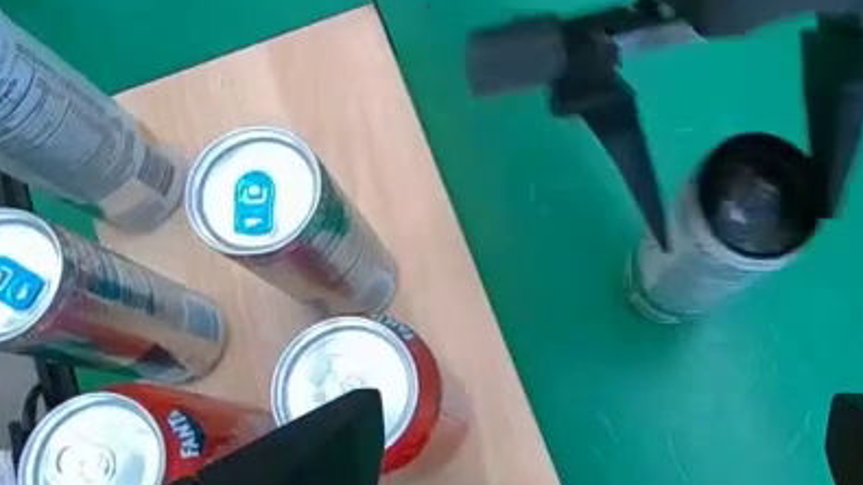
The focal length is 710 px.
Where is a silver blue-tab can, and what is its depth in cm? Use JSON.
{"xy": [33, 293], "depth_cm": 26.1}
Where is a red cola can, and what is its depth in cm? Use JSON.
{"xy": [352, 352], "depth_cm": 26.4}
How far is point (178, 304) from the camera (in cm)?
34.5
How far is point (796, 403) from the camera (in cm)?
41.6
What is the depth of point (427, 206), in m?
0.409
